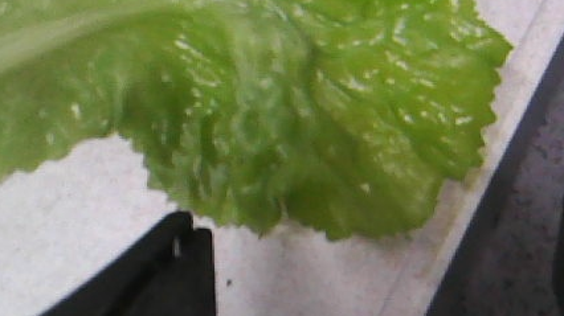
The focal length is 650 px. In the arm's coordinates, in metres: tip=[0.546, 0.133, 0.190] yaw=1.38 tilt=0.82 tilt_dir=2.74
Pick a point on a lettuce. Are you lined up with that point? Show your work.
Lettuce: at (256, 66)
Where the gripper would land if lowered vertically: (341, 291)
Offset right in the image: about -0.024 m
Offset up in the image: about 0.047 m
Image right, in the arm's axes = (cos(yaw), sin(yaw)) = (cos(1.38), sin(1.38)) = (0.190, 0.982)
Image up, in the arm's axes = (-sin(yaw), cos(yaw)) = (-0.982, 0.190)
Move = offset right * image right + offset up * image up = -0.024 * (0.190, 0.982) + 0.047 * (-0.982, 0.190) = (-0.051, -0.015) m
Goal = tip + move = (0.546, 0.133) + (-0.051, -0.015) = (0.495, 0.118) m
Distance to move = sqrt((-0.051)^2 + (-0.015)^2) = 0.053 m
Lined up (within 0.02 m)? 0.053 >= 0.02, so no
